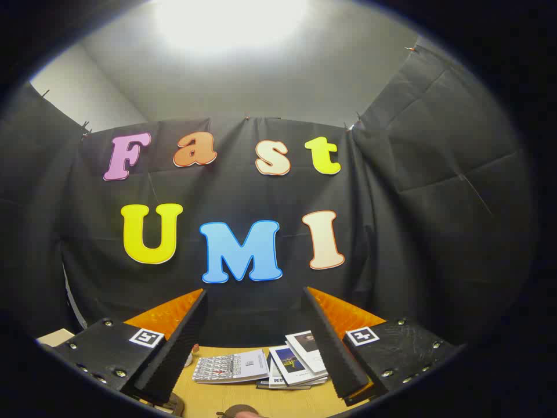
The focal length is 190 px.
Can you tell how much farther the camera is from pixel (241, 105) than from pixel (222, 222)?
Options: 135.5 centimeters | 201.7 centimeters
135.5 centimeters

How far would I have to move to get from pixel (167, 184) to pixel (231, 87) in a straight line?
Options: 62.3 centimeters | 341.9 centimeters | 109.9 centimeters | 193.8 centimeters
193.8 centimeters

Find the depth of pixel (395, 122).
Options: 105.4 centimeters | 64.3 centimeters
64.3 centimeters

